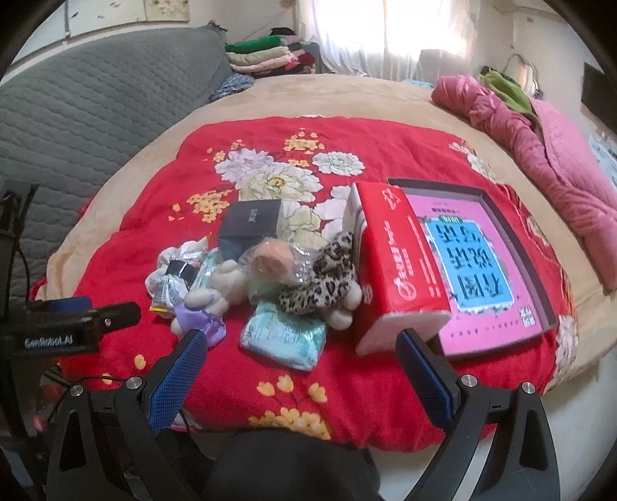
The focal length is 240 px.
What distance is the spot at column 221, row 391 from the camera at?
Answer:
Around 20.7 centimeters.
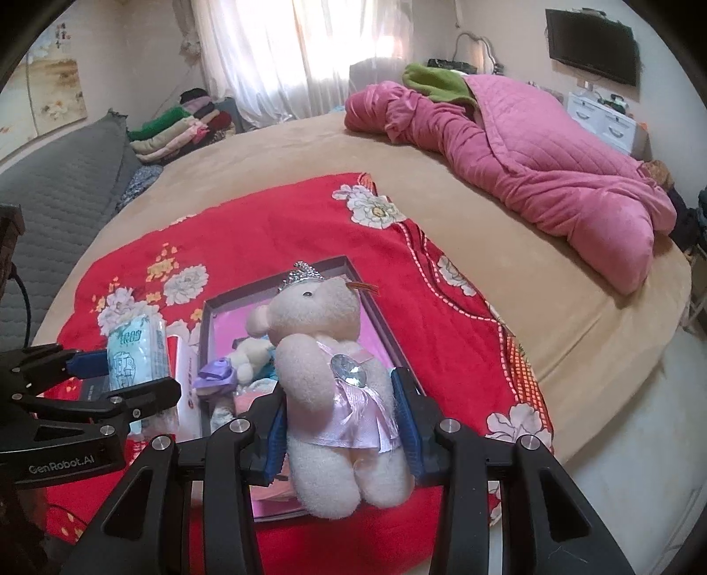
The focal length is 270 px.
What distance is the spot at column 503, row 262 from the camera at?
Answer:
Around 40.0 centimeters.
